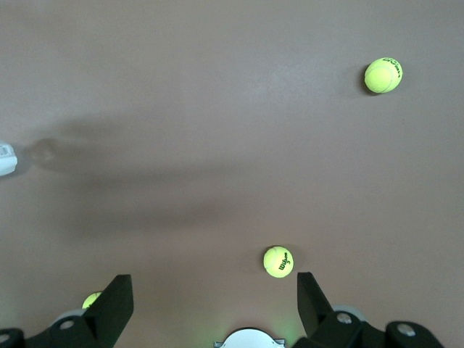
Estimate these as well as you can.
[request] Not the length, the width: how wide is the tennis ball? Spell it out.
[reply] Seven centimetres
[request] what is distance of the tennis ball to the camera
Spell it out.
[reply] Sixty-three centimetres
